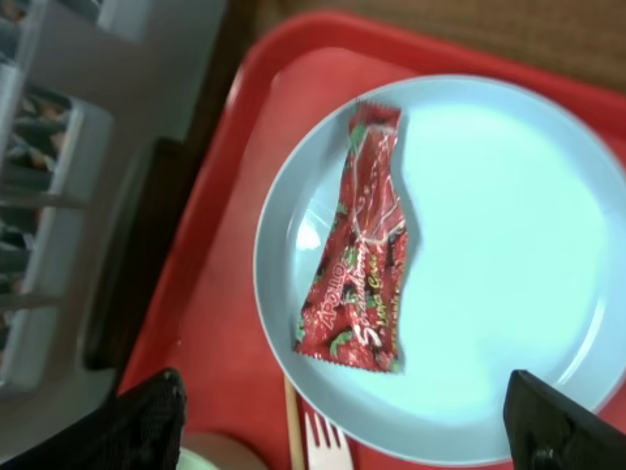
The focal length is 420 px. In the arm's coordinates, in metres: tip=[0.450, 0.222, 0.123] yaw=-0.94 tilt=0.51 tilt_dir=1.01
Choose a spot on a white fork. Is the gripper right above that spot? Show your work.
White fork: pixel (326, 452)
Going straight down, the gripper lands at: (394, 311)
Error right in the image ≈ -0.037 m
Error up in the image ≈ -0.078 m
Image right, in the arm's axes = (cos(yaw), sin(yaw)) = (cos(-0.94), sin(-0.94)) = (0.590, -0.808)
Image up, in the arm's axes = (-sin(yaw), cos(yaw)) = (0.808, 0.590)
Move = error right · image right + error up · image up = -0.037 · (0.590, -0.808) + (-0.078) · (0.808, 0.590) = (-0.085, -0.016) m
New position = tip + move = (0.450, 0.222) + (-0.085, -0.016) = (0.365, 0.206) m
Length of the move = √((-0.085)² + (-0.016)²) = 0.086 m
Lined up (within 0.02 m)? 0.086 ≥ 0.02, so no
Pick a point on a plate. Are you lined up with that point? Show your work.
Plate: pixel (528, 285)
Going straight down, the gripper lands at: (394, 311)
Error right in the image ≈ 0.065 m
Error up in the image ≈ 0.014 m
Image right, in the arm's axes = (cos(yaw), sin(yaw)) = (cos(-0.94), sin(-0.94)) = (0.590, -0.808)
Image up, in the arm's axes = (-sin(yaw), cos(yaw)) = (0.808, 0.590)
Move = error right · image right + error up · image up = 0.065 · (0.590, -0.808) + 0.014 · (0.808, 0.590) = (0.050, -0.044) m
New position = tip + move = (0.450, 0.222) + (0.050, -0.044) = (0.500, 0.178) m
Length of the move = √(0.050² + (-0.044)²) = 0.067 m
Lined up (within 0.02 m)? 0.067 ≥ 0.02, so no
